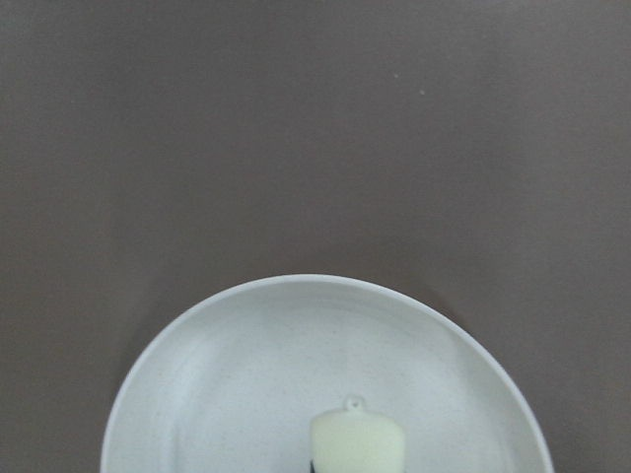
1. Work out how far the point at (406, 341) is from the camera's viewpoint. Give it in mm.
Around 209 millimeters.
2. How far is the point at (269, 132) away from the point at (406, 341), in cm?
Estimated: 11.9 centimeters.
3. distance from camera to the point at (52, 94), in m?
Around 0.239 meters.
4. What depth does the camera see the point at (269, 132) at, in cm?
It's about 22.4 centimeters away.
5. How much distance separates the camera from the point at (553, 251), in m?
0.208 meters.
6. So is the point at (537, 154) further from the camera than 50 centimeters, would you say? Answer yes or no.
No
